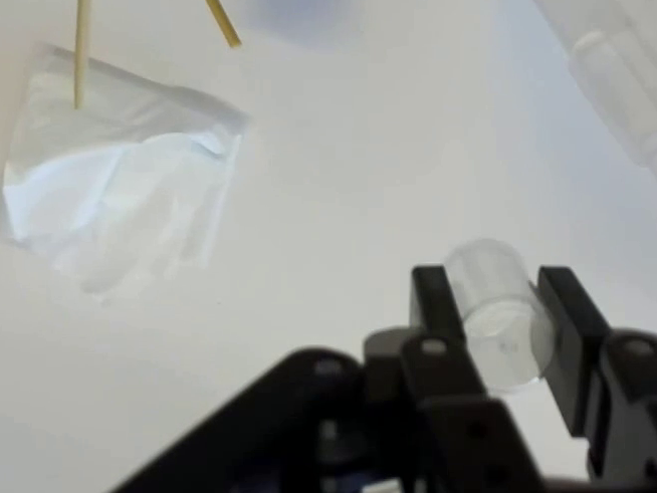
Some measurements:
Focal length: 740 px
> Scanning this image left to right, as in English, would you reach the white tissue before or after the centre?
Before.
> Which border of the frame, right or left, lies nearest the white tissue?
Left.
